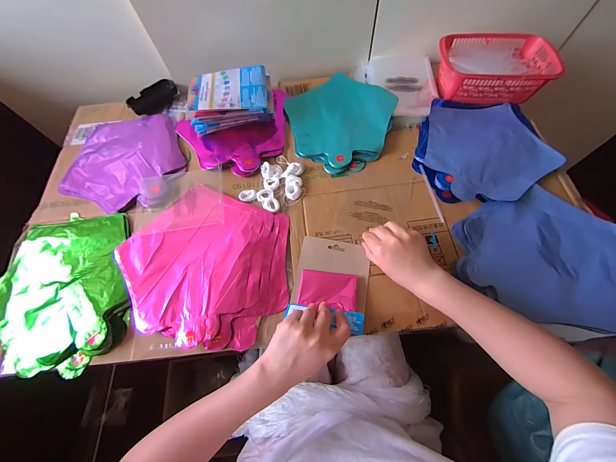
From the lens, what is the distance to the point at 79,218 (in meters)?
0.500

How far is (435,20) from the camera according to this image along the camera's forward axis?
0.547 metres

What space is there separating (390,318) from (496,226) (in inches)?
9.19

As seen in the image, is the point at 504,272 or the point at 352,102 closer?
the point at 504,272

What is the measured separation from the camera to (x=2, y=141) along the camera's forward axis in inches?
30.84

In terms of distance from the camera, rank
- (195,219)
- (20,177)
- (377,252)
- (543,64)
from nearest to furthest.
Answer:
1. (377,252)
2. (195,219)
3. (543,64)
4. (20,177)

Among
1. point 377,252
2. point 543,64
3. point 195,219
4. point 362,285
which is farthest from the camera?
point 543,64

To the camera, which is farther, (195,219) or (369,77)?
(369,77)

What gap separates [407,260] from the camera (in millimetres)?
366

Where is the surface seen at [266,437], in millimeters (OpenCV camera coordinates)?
(-74, 367, 468)

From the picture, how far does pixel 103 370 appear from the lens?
3.624ft

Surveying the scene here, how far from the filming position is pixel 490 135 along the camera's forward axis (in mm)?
517

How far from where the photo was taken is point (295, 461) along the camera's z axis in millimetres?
303

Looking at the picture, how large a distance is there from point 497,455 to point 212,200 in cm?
77.0

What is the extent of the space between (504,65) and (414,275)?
525mm

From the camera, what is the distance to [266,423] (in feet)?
1.547

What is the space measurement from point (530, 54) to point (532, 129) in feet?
0.607

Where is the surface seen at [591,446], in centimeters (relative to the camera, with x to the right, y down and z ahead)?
(25.2, 19.2, 23.4)

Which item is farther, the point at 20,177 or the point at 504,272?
the point at 20,177

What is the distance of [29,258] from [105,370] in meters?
0.923

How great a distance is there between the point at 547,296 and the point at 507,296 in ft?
0.191

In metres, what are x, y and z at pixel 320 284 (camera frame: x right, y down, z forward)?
(0.020, 0.084, 0.415)

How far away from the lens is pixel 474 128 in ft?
1.724
